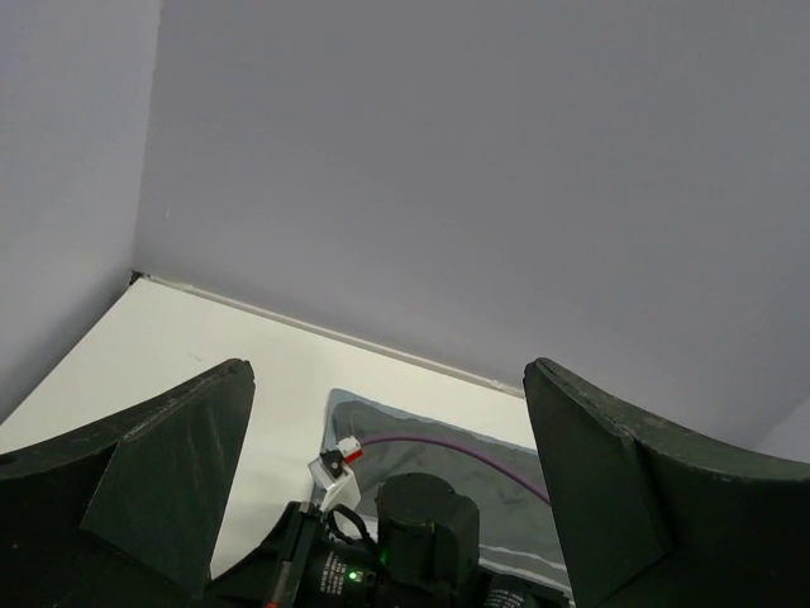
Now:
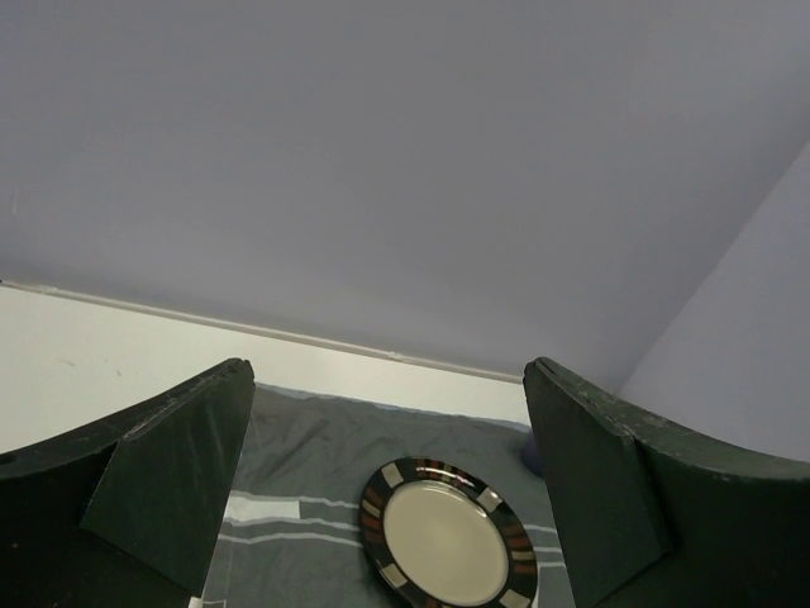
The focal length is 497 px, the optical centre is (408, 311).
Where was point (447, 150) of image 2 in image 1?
[574, 179]
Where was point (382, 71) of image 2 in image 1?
[515, 97]
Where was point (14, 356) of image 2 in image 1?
[152, 345]
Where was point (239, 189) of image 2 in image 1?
[362, 207]
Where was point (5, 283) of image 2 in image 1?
[153, 278]
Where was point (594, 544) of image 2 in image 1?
on the gripper
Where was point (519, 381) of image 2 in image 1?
hidden
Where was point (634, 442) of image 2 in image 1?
on the gripper
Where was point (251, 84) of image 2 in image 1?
[384, 107]
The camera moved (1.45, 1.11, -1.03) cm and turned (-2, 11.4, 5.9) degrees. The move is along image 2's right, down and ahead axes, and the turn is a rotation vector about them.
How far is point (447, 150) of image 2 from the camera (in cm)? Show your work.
In image 1: (574, 179)
Lens distortion: small
Without the rotation = (574, 179) rotated by (2, -11.4, -5.9) degrees = (456, 155)
Disparity in x = 456 − 447 = 9 px, too small to triangulate
Depth ≈ 71.6 cm
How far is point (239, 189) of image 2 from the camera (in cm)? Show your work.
In image 1: (362, 207)
Lens distortion: small
Without the rotation = (362, 207) rotated by (2, -11.4, -5.9) degrees = (246, 195)
Disparity in x = 246 − 239 = 7 px, too small to triangulate
Depth ≈ 68.1 cm
